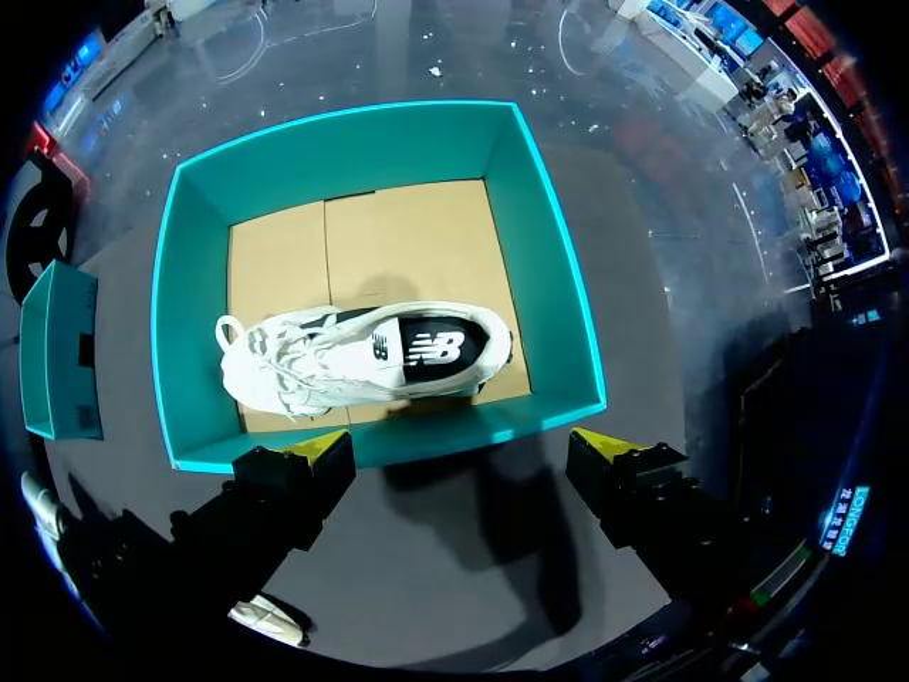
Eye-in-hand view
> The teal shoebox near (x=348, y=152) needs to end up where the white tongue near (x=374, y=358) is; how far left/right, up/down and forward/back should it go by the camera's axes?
2.1 inches to the right, 8.2 inches down, 1.7 inches back
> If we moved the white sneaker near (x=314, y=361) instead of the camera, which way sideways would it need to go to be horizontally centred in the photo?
right
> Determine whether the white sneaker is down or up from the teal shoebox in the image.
down
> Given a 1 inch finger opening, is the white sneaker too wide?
yes
